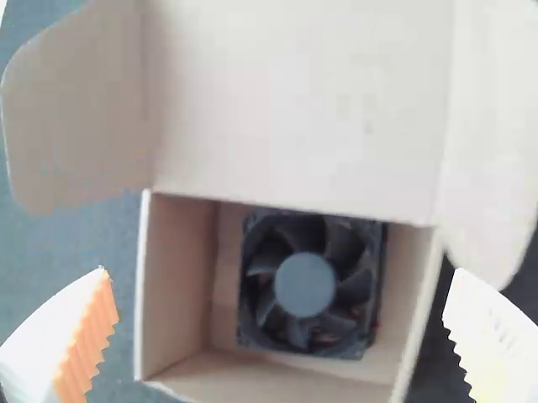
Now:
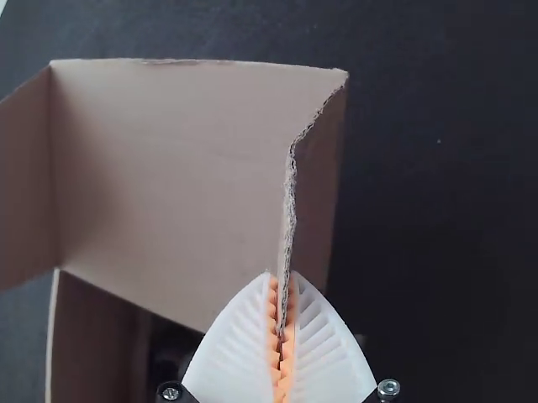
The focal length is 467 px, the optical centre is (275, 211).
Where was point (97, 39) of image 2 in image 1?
out of view
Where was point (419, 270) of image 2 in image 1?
hidden
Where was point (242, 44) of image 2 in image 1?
out of view
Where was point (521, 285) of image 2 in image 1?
out of view
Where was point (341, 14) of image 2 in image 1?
out of view
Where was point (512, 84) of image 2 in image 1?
out of view
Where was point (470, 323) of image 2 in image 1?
out of view
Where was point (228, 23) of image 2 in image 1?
out of view
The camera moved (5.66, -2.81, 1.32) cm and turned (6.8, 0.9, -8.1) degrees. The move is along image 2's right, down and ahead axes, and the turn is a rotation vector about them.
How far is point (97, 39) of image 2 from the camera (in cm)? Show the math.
In image 1: out of view, so can't triangulate
Depth by eye ~ 39.3 cm
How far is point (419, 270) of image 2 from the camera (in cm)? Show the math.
In image 1: hidden, so can't triangulate
Depth by eye ~ 26.4 cm
